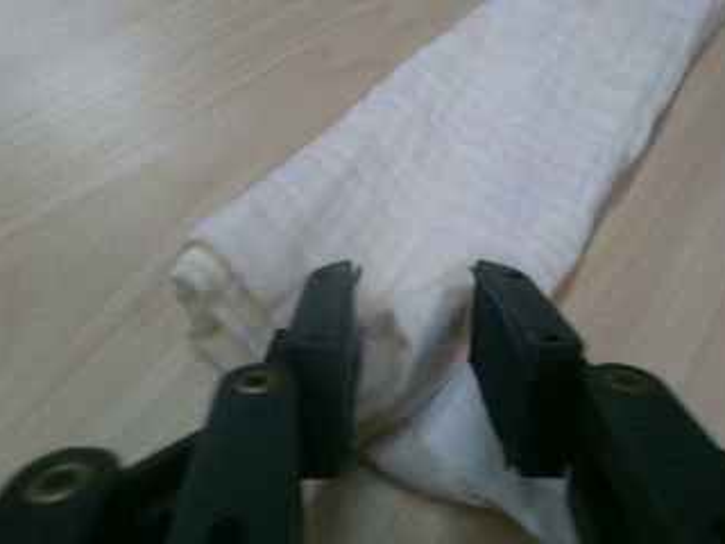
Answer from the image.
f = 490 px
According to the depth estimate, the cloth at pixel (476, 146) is 13.3 centimetres from the camera.
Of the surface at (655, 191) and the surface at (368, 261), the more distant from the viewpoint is the surface at (655, 191).
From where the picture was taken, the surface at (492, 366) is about 8.6 centimetres away.
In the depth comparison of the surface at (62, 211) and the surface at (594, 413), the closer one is the surface at (594, 413).
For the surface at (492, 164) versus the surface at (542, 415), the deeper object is the surface at (492, 164).
